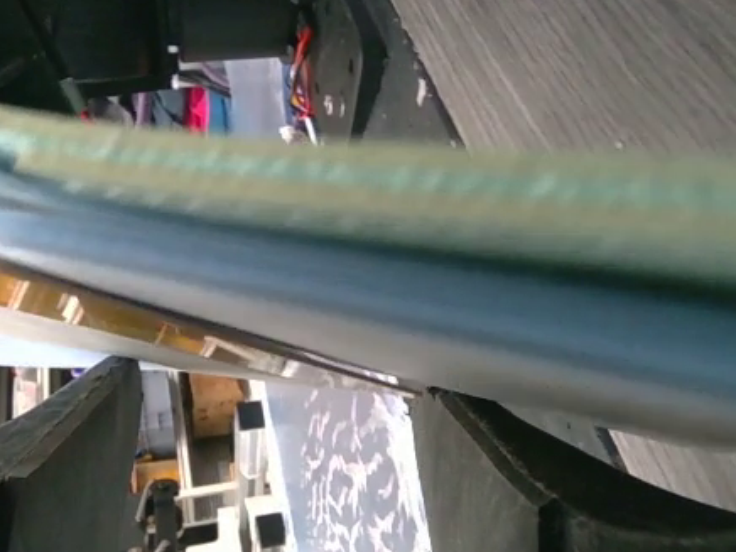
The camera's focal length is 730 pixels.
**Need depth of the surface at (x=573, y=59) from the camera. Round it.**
16 cm.

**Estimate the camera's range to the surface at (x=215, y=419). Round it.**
368 cm.

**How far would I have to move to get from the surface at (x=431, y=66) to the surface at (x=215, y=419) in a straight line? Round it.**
363 cm.

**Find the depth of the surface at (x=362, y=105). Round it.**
28 cm.

